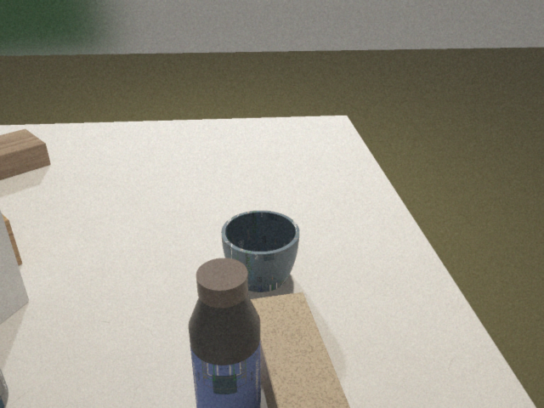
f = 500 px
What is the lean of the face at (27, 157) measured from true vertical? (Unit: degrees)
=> 0
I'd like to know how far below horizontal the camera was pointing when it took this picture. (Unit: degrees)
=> 31
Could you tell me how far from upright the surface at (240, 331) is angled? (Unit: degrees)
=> 20
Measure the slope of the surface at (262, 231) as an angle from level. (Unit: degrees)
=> 82
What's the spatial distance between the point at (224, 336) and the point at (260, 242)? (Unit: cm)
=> 22.1
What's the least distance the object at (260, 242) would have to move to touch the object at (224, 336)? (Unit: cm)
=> 10.0
